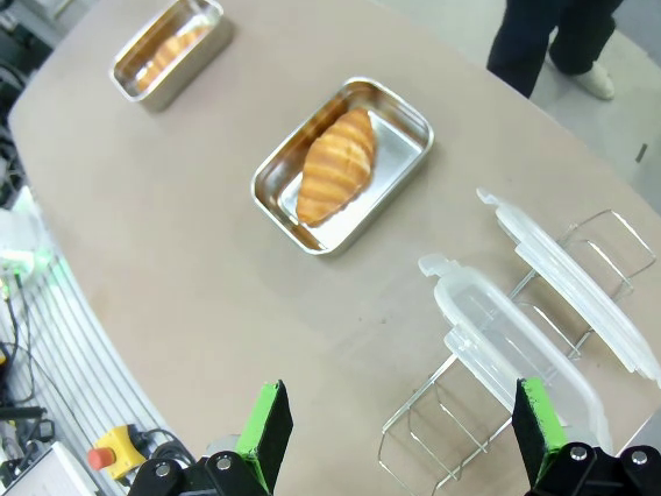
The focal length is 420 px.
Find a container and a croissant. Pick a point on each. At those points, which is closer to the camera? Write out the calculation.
Container: at (192, 13), depth ≈ 57.1 cm
Croissant: at (340, 161), depth ≈ 43.9 cm
Comparison: 43.9 < 57.1
Answer: croissant
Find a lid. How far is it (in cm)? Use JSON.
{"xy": [537, 248], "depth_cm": 28.0}
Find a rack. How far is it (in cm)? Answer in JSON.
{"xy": [575, 236], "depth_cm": 42.4}
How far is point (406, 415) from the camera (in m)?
0.424
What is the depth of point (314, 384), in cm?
44.6
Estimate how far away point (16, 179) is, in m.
1.680
